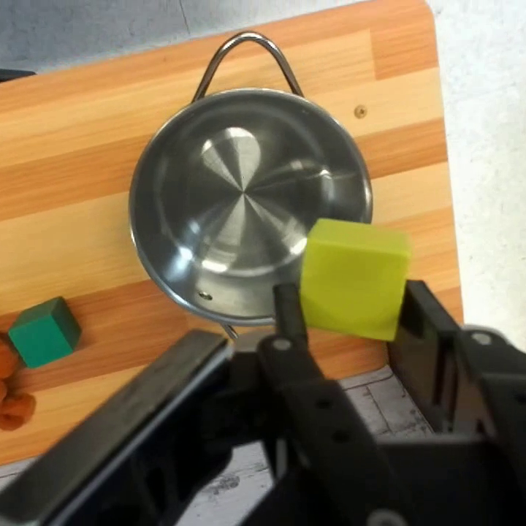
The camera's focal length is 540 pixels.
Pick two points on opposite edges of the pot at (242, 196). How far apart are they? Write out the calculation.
Actual size ≈ 12.2 cm
Edges: (153, 281), (321, 108)
Apparent size = √((321 - 153)² + (281 - 108)²) = 241 px
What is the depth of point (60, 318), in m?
0.325
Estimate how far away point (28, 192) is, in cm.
32.1
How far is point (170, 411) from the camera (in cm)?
10.5
